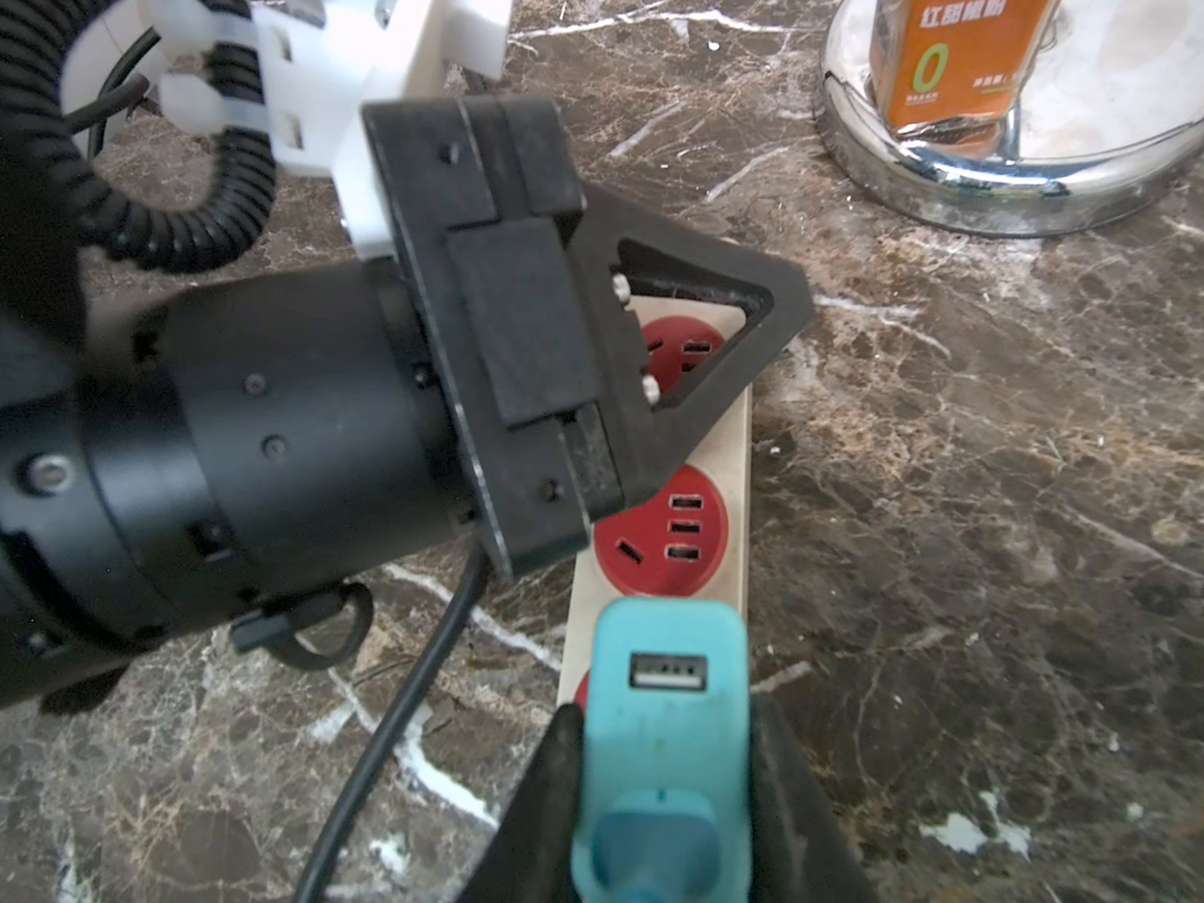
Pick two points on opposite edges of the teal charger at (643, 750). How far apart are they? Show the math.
True size ≈ 2.5 cm
Edges: (583, 750), (748, 750)
Apparent size = 748 − 583 = 165 px
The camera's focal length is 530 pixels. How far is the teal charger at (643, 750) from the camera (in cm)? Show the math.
Depth = focal length × true size ÷ apparent size = 530 × 2.5 ÷ 165 = 8.0 cm
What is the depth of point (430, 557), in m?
0.186
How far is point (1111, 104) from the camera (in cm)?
18.0
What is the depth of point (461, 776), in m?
0.158
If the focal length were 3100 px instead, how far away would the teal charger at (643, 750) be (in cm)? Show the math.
Depth = focal length × true size ÷ apparent size = 3100 × 2.5 ÷ 165 = 47.0 cm
